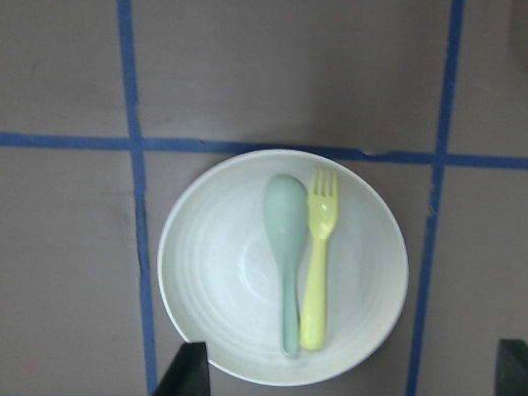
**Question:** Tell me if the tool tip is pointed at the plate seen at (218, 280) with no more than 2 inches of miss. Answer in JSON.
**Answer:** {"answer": false}

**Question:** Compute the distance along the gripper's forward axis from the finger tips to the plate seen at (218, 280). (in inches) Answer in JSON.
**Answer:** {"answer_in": 9.3}

